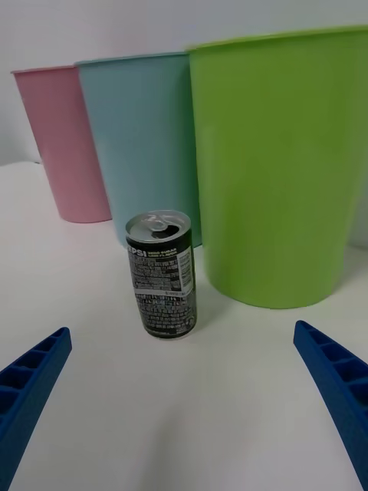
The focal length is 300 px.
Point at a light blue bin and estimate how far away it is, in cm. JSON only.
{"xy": [142, 125], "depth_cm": 30.8}
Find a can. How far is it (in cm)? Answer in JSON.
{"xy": [161, 261], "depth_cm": 22.5}
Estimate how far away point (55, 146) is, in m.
0.43
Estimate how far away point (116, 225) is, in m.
0.41
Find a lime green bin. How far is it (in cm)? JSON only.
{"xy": [281, 147], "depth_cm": 21.1}
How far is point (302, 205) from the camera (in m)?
0.23
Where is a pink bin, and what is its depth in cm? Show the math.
Position in the image: (55, 108)
Edges: (44, 68), (80, 221)
Size in pixels = √((80 − 44)² + (221 − 68)²) = 157 px
Actual size ≈ 21.9 cm
Depth = focal length × actual size / size in pixels = 300 × 21.9 / 157 = 41.8 cm
